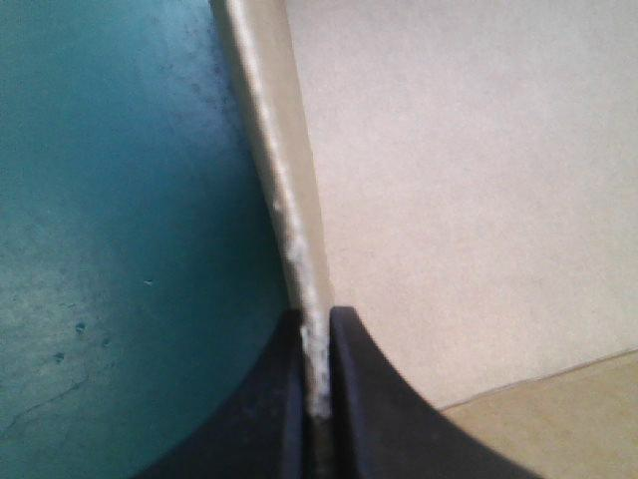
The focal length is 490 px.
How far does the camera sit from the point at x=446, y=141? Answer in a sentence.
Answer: The point at x=446, y=141 sits 19.2cm from the camera.
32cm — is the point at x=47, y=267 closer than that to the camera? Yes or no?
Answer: Yes.
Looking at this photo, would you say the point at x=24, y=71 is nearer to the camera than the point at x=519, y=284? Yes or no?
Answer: Yes.
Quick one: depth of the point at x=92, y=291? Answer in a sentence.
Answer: The camera sees the point at x=92, y=291 at a depth of 18.8cm.
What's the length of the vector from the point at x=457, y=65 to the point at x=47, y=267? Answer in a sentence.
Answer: Going straight from the point at x=457, y=65 to the point at x=47, y=267 covers 17.1cm.
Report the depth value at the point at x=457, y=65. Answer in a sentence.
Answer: Looking through the camera, the point at x=457, y=65 is about 18.8cm away.
